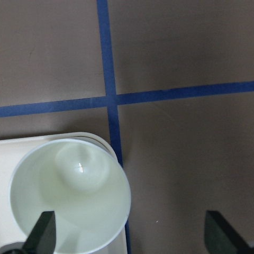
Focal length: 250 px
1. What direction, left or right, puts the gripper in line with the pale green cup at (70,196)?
Left
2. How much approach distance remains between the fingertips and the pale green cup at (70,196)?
7.1 centimetres
